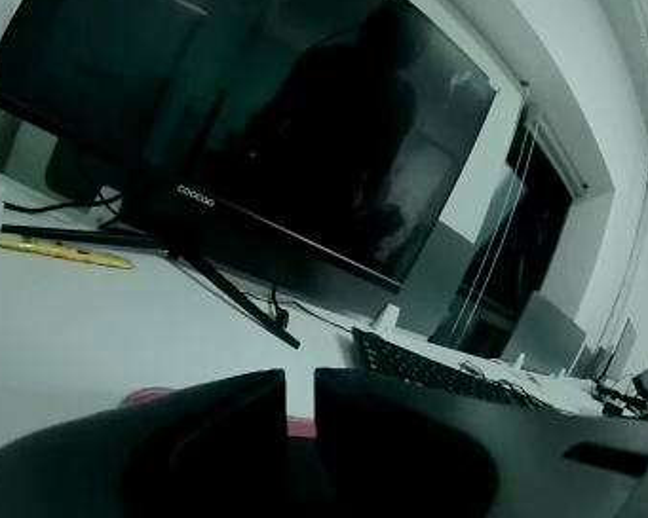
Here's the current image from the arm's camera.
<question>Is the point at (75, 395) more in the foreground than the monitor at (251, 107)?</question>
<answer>Yes</answer>
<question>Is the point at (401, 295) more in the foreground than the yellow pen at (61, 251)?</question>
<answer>No</answer>
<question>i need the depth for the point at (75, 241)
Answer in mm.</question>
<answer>Approx. 249 millimeters</answer>
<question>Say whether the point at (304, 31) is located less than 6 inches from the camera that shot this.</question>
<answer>No</answer>
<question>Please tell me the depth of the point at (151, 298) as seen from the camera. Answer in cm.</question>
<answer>Approx. 25.7 centimeters</answer>
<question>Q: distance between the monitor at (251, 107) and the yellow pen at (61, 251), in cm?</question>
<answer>Approx. 25.0 centimeters</answer>
